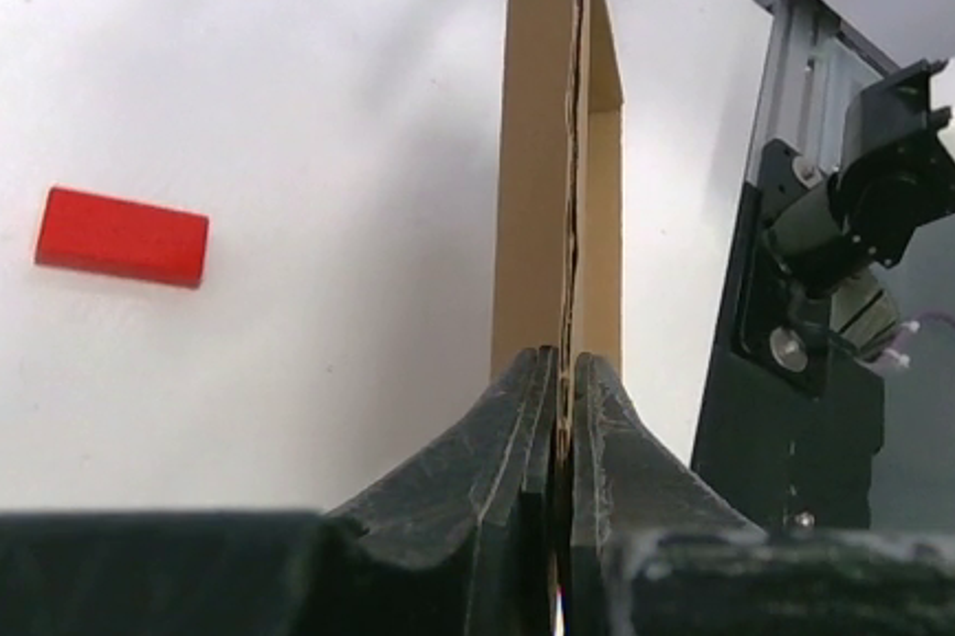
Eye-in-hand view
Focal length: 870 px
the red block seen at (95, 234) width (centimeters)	2.9
